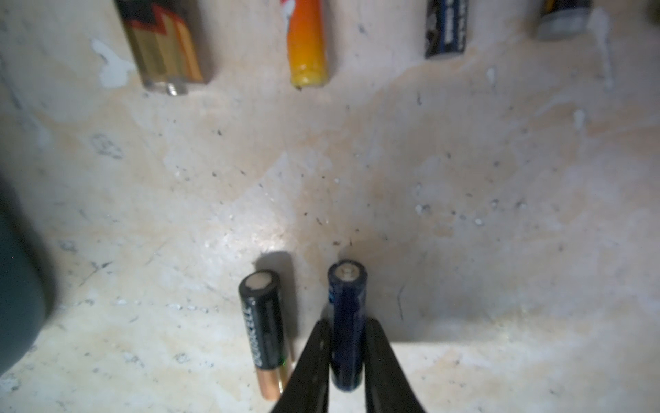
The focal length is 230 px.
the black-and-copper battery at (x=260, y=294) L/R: left
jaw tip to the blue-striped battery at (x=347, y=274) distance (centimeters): 3.3
